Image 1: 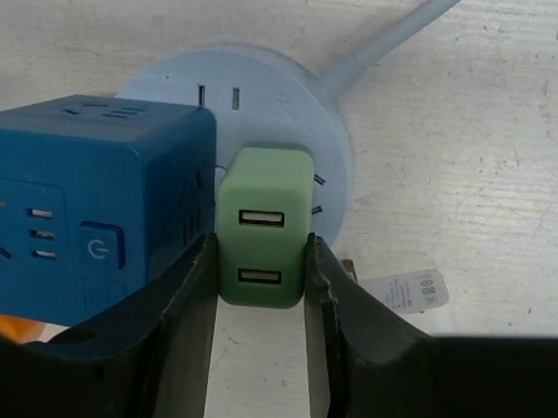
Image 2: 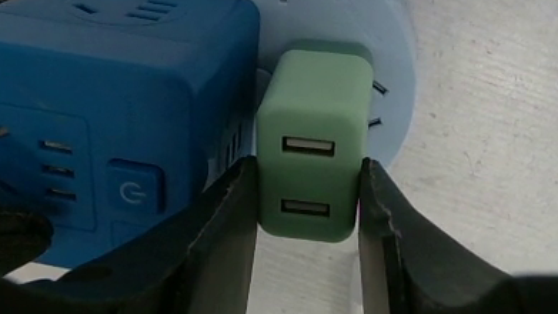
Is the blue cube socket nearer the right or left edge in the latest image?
left
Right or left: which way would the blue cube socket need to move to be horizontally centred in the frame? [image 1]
right
